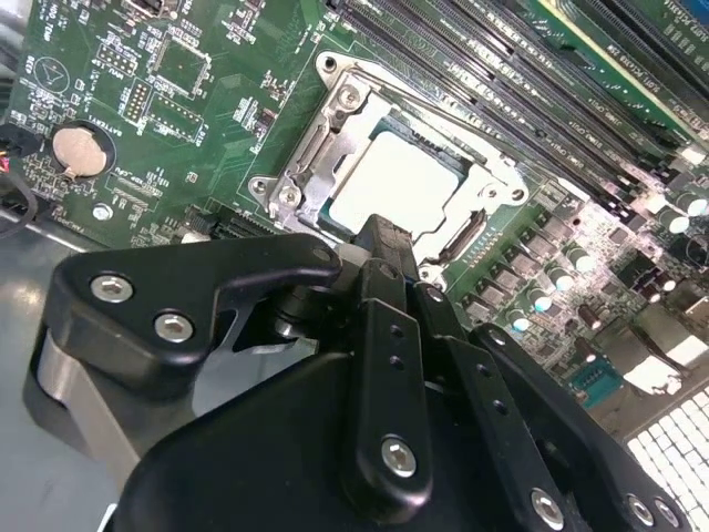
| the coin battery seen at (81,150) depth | 0.171 m |
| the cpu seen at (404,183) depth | 0.178 m |
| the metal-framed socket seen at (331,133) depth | 0.170 m |
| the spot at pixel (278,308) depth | 0.106 m |
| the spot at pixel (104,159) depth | 0.173 m |
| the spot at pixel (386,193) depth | 0.180 m |
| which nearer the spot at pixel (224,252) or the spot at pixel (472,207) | the spot at pixel (224,252) |
